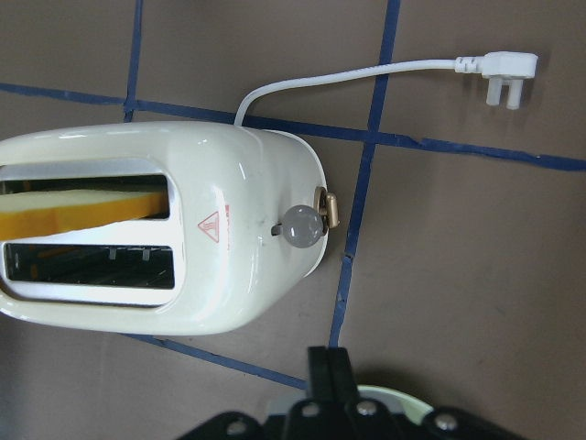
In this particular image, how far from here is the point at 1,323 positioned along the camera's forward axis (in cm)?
50.8

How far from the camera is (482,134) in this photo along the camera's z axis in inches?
13.24

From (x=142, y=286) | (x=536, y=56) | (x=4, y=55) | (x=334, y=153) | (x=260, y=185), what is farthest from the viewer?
(x=4, y=55)

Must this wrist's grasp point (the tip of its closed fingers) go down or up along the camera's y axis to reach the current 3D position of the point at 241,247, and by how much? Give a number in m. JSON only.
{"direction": "up", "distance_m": 0.043}

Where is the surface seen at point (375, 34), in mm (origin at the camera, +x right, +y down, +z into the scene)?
(64, -151, 351)

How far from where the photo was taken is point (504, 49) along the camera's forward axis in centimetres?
32.6

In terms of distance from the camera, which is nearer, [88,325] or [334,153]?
[88,325]

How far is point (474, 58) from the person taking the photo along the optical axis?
0.320m

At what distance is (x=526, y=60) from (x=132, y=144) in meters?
0.273

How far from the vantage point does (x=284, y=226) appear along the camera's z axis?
0.780 ft

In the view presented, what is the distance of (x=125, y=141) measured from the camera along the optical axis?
0.797 ft

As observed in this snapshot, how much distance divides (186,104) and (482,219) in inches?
11.27

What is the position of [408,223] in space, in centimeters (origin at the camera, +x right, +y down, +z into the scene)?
(9.4, 0.5, 36.1)

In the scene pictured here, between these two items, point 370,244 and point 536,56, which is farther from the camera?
point 370,244

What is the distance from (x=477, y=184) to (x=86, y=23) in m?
0.406

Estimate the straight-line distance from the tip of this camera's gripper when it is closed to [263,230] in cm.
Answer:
9.5

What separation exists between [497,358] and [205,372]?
0.278 meters

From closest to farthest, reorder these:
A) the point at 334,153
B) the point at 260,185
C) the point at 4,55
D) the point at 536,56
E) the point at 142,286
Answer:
the point at 260,185, the point at 142,286, the point at 536,56, the point at 334,153, the point at 4,55

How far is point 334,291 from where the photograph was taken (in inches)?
15.20

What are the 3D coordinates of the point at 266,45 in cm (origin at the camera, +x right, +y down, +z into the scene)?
(-2.8, -15.3, 37.7)

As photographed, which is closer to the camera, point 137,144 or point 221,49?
point 137,144

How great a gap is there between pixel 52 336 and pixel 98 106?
10.60 inches

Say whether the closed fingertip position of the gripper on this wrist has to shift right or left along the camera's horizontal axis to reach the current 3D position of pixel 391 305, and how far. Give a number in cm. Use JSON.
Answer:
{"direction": "right", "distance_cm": 7.1}

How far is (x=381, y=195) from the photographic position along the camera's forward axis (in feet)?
1.195

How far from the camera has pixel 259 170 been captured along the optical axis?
0.791 feet

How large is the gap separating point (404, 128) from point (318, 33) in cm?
11.1

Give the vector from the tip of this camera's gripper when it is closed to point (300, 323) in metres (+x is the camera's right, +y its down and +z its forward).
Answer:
(-0.009, 0.040, 0.239)
